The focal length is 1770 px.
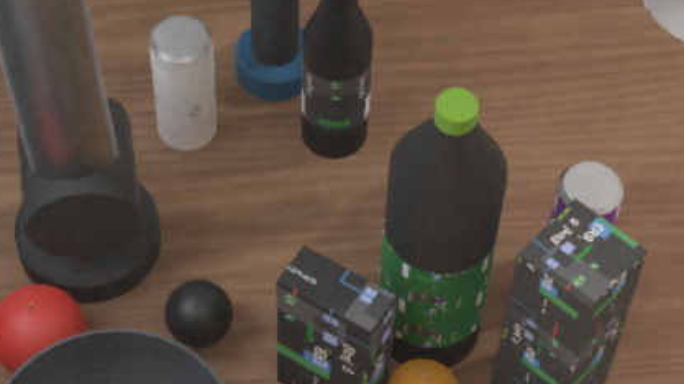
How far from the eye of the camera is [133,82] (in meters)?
1.634

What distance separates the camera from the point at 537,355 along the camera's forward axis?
1.376 meters

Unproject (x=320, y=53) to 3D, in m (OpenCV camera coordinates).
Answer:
(-0.018, -0.116, 1.476)

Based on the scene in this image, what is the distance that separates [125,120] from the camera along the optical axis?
1.458m

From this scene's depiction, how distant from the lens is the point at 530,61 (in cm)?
166.1

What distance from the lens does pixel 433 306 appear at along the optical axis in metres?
1.386

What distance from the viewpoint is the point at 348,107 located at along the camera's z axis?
1.532 m

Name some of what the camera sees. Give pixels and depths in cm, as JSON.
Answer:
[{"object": "bottle", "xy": [442, 230], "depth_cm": 129.6}, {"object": "box", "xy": [333, 335], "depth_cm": 134.7}]

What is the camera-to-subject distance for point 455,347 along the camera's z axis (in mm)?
1450

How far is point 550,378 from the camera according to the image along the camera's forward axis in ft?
4.541
